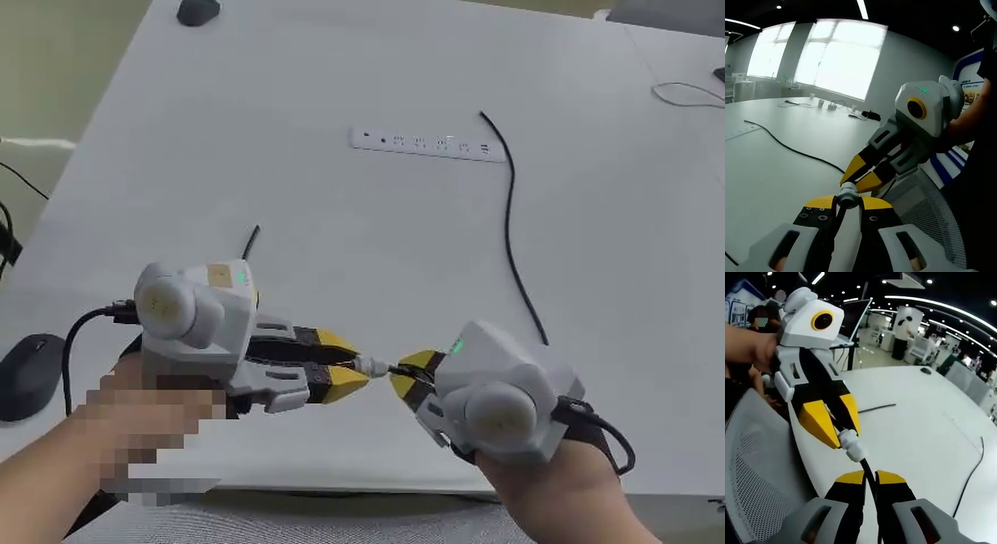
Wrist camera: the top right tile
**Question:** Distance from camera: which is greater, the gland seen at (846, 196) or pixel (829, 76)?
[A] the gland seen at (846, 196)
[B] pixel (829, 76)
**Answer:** B

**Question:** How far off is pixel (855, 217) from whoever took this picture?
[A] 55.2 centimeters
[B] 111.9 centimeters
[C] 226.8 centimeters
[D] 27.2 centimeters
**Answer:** D

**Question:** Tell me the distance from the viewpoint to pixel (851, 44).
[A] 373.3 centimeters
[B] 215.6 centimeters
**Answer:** B

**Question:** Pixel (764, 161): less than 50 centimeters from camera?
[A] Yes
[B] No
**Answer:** A

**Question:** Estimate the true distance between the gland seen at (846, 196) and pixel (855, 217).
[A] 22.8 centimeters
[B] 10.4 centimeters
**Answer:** A

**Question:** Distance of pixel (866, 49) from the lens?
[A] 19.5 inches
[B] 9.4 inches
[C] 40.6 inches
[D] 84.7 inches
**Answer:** D

